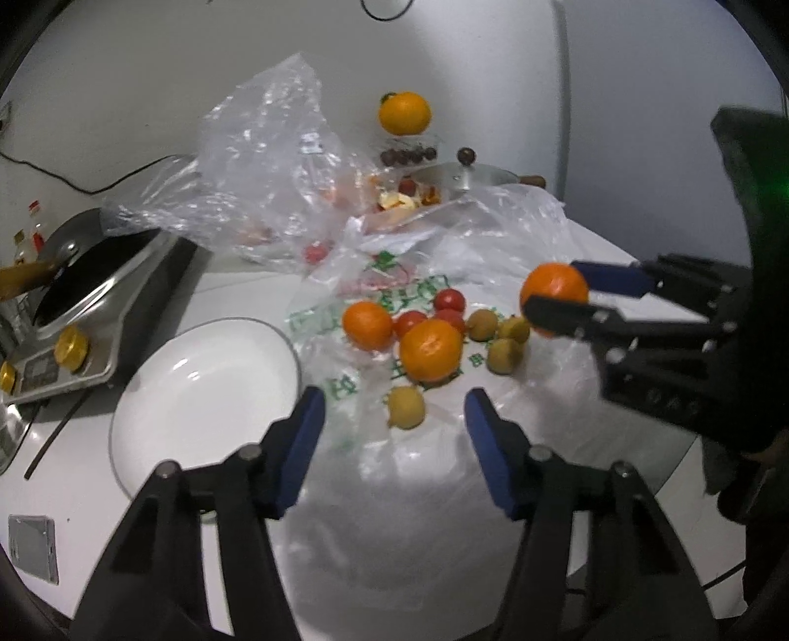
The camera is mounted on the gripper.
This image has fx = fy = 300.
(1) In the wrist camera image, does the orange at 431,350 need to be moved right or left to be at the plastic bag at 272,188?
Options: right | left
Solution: left
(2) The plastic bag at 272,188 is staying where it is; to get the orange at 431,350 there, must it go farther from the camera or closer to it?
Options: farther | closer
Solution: farther
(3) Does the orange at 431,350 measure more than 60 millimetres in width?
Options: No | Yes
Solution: No
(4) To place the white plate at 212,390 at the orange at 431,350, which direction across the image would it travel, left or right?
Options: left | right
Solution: right
